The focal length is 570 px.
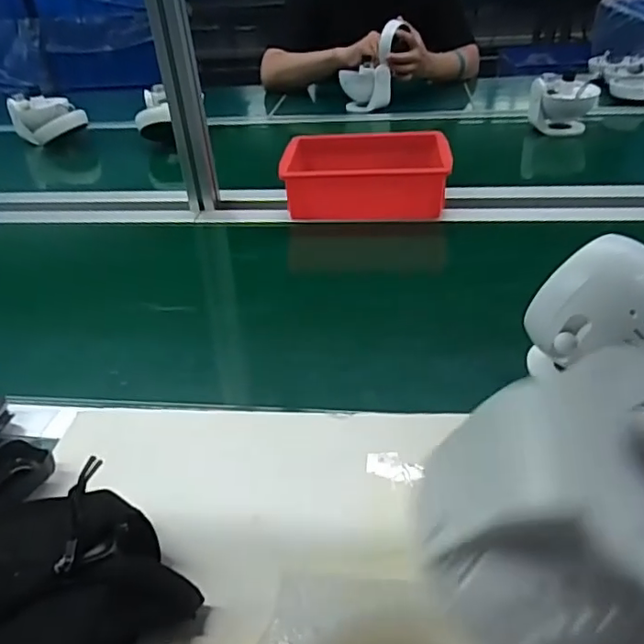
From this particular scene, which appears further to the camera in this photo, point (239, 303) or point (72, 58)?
point (72, 58)

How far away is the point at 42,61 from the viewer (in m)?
2.210

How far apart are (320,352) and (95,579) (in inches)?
31.59

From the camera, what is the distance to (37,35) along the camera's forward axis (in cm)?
214.2

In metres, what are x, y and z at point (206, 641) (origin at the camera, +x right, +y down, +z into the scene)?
(-0.069, 0.192, 0.339)

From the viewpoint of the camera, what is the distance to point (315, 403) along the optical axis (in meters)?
1.136

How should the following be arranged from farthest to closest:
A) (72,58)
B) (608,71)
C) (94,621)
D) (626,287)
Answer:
(72,58), (608,71), (626,287), (94,621)

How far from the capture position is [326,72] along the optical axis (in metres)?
1.331

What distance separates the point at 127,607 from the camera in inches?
13.03

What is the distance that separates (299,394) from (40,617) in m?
0.811

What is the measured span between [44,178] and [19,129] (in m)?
0.111

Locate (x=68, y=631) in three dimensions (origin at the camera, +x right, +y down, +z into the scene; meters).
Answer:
(-0.141, 0.172, 0.314)

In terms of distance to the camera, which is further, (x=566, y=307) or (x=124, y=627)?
(x=566, y=307)

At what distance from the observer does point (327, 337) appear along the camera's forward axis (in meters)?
1.110

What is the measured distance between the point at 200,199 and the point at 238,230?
0.465ft

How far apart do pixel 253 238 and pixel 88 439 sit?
58.3 centimetres

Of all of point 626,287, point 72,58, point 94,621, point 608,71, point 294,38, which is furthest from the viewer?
point 72,58

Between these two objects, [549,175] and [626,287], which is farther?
[549,175]

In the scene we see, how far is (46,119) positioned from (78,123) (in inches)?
2.53

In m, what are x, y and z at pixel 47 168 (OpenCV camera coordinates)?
(-0.580, -0.324, 1.196)

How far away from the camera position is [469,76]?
4.731 ft

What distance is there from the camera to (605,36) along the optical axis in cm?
171.5

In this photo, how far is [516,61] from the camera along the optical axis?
2.549 m
